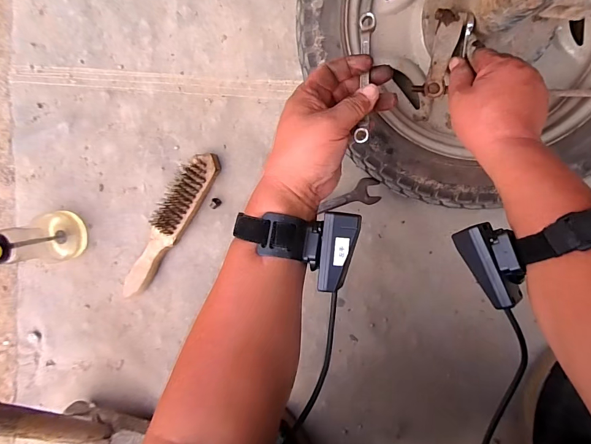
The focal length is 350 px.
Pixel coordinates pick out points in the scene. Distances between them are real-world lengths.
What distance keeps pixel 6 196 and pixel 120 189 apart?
19.7 cm

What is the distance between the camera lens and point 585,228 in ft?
0.71

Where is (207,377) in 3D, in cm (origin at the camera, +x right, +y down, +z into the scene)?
(-6.1, 10.9, 26.6)

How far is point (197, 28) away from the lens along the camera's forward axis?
505 millimetres

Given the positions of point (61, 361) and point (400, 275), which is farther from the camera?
point (61, 361)

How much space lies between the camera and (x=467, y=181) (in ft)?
1.31

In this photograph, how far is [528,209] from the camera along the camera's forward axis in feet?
0.84

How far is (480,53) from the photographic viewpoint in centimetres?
31.2

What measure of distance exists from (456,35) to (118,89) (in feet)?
1.56

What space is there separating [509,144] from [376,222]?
237 mm

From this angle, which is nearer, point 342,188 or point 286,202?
point 286,202

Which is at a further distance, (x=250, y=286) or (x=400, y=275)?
(x=400, y=275)

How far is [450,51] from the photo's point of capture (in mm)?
349

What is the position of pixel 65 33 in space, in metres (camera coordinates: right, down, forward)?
(-0.340, -0.283, 0.541)

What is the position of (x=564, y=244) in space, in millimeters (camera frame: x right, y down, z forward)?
(182, 15, 224)

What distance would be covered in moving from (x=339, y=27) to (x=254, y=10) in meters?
0.16

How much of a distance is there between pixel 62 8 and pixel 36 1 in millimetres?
45

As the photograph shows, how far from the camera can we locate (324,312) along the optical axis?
1.757 ft

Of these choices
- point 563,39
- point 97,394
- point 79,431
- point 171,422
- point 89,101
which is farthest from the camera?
point 97,394

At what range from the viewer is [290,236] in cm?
29.2

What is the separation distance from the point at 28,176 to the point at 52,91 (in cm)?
14.0

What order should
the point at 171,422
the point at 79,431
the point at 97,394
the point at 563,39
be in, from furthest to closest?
the point at 97,394 > the point at 79,431 > the point at 563,39 > the point at 171,422

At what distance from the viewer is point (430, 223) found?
0.49 metres
